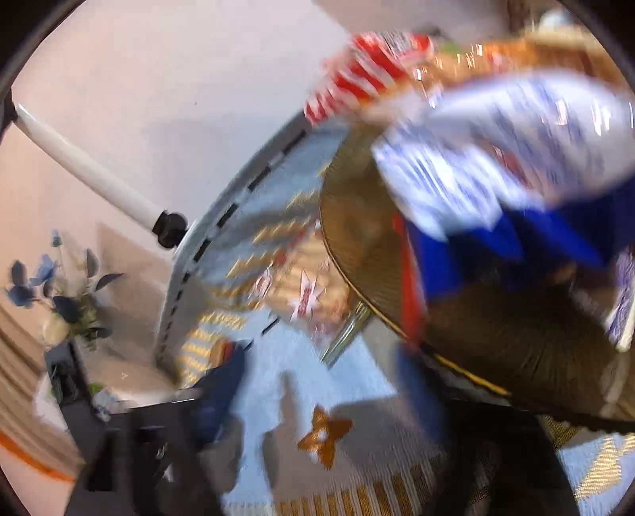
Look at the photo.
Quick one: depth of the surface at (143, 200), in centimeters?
about 16.1 centimeters
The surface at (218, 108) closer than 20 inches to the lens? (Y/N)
Y
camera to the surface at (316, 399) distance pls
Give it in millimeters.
about 123 millimeters
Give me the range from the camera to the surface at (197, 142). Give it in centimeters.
about 20.3 centimeters
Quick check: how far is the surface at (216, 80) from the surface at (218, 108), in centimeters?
about 3.3 centimeters
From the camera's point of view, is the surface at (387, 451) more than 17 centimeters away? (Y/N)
N
